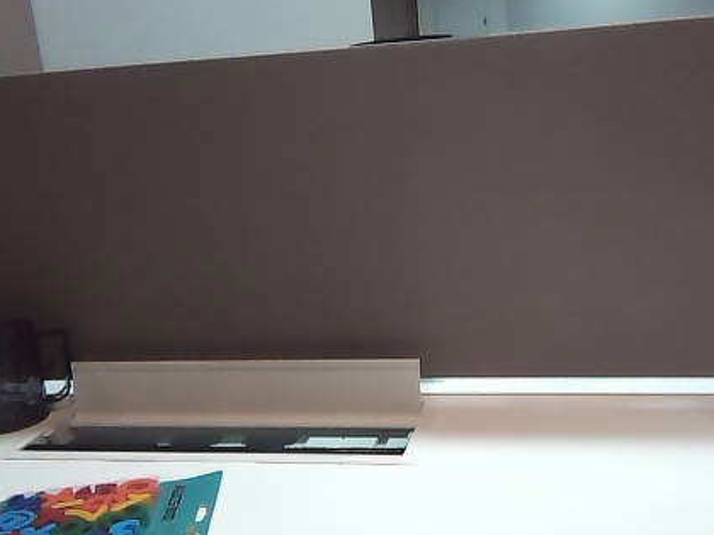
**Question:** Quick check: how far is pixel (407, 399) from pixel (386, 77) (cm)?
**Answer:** 30.2

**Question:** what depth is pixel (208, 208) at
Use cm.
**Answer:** 78.2

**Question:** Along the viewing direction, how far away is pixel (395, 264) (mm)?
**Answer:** 750

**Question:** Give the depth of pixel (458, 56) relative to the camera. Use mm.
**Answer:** 684

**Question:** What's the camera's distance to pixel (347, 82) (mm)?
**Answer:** 714

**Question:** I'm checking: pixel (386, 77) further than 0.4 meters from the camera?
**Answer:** yes

